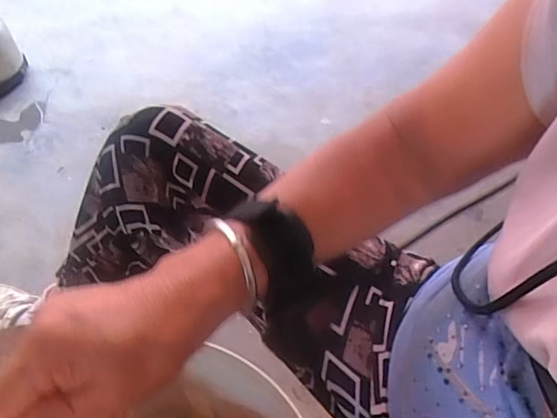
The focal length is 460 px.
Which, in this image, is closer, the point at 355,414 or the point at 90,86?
the point at 355,414

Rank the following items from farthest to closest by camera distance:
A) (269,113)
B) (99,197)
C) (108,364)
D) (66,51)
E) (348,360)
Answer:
1. (66,51)
2. (269,113)
3. (99,197)
4. (348,360)
5. (108,364)

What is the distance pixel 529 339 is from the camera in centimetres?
22.2

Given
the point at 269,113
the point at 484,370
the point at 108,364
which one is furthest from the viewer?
the point at 269,113

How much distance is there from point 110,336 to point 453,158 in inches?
9.10

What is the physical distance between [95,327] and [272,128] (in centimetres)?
84.5

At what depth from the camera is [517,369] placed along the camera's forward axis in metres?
0.26

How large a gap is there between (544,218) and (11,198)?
3.247 feet

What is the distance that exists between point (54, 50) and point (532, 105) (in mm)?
1299

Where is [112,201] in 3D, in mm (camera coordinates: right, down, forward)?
(-170, -8, 474)

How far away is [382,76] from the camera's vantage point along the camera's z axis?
4.058 feet

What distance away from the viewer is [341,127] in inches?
42.19

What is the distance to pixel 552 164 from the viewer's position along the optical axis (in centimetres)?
23.3

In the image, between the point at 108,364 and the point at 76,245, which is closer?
the point at 108,364

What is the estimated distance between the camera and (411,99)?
312 millimetres

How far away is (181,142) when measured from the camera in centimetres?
44.3

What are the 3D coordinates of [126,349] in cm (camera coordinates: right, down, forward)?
(-7.6, 7.0, 23.4)

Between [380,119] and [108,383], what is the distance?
0.24m

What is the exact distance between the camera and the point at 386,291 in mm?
410

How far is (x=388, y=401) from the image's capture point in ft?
1.14

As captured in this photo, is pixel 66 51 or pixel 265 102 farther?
pixel 66 51

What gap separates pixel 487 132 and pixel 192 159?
26.3 cm

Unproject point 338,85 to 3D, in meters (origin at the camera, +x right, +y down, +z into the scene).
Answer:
(0.151, -0.314, 1.162)
